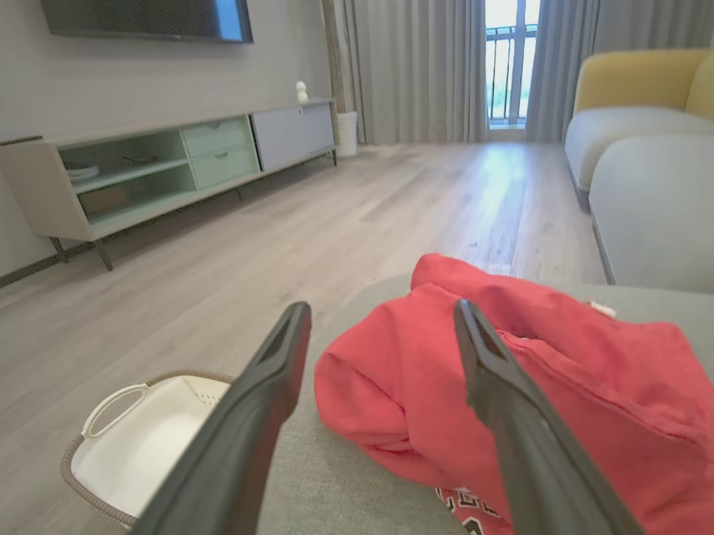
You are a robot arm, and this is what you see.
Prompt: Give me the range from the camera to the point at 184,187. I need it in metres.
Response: around 1.85 metres

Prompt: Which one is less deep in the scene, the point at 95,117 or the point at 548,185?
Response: the point at 95,117

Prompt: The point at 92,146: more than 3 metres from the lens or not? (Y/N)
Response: N

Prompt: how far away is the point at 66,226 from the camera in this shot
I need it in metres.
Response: around 1.44 metres

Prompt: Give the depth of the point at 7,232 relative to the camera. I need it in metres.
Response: around 1.46 metres

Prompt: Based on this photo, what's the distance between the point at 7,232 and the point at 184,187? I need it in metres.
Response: around 0.70 metres

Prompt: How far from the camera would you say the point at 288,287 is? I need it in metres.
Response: around 1.24 metres

